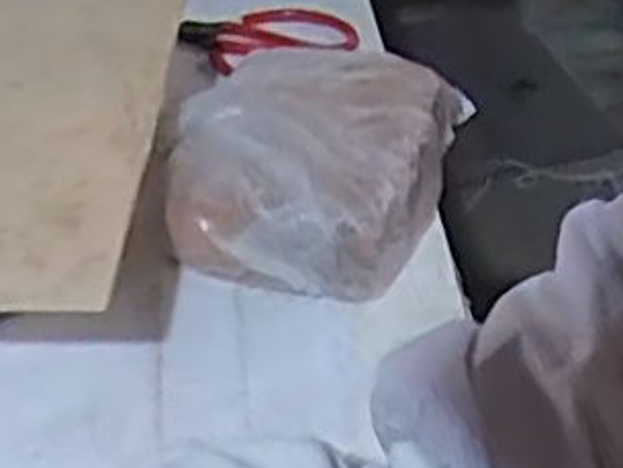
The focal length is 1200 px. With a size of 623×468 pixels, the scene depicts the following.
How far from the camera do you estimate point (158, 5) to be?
2.388ft

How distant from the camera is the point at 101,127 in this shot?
0.60 m

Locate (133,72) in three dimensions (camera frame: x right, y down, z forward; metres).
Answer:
(-0.097, -0.088, 0.648)

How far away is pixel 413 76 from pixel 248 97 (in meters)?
0.10

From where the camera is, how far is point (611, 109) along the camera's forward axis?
204.5 cm

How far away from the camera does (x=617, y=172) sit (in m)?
1.99

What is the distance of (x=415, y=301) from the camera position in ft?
2.02

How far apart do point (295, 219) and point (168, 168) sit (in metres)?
0.08

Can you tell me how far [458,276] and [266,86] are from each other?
0.15m

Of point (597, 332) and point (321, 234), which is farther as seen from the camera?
point (321, 234)

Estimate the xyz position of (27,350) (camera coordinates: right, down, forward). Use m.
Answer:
(-0.139, 0.057, 0.589)

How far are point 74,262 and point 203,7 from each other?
0.36 m

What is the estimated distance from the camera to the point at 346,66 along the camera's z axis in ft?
2.26

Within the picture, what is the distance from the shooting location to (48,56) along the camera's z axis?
67.4 cm

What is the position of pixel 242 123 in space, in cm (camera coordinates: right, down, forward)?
(-3.7, -6.0, 64.4)

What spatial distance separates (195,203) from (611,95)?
1.61m

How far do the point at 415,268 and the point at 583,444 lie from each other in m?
0.24

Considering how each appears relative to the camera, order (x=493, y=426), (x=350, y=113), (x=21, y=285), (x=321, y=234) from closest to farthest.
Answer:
(x=493, y=426) → (x=21, y=285) → (x=321, y=234) → (x=350, y=113)

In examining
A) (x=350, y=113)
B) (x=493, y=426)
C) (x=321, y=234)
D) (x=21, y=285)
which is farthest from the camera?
(x=350, y=113)

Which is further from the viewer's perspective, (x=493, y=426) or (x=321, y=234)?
(x=321, y=234)

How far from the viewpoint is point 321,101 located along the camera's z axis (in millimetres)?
654

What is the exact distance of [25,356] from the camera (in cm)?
58.6
